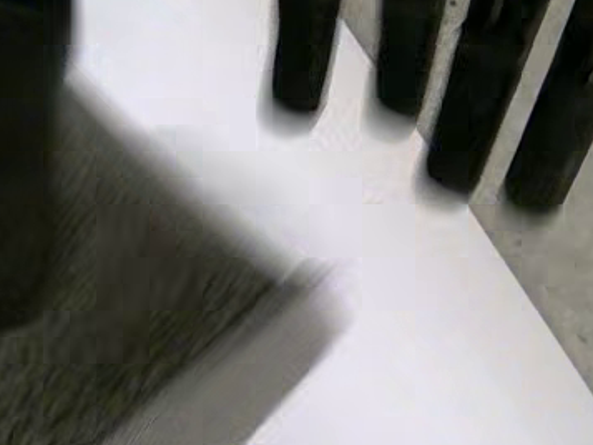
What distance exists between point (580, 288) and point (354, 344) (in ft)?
1.05

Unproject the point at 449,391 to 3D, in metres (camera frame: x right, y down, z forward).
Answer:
(0.075, 0.083, 0.315)

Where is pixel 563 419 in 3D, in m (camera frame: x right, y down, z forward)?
(0.181, 0.133, 0.430)

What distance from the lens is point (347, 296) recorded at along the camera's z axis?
29.3 cm

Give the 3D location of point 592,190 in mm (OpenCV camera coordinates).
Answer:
(227, -24, 503)

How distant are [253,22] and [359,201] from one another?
127 millimetres

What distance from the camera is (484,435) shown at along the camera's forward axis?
31.7 centimetres

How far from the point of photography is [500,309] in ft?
1.49

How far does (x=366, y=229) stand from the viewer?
0.35 m

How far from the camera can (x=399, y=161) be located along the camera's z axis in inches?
18.51

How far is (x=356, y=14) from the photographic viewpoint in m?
0.55

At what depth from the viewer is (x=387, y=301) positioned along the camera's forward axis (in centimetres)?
32.1

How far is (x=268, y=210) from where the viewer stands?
0.29 m

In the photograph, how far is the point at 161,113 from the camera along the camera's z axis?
0.28m
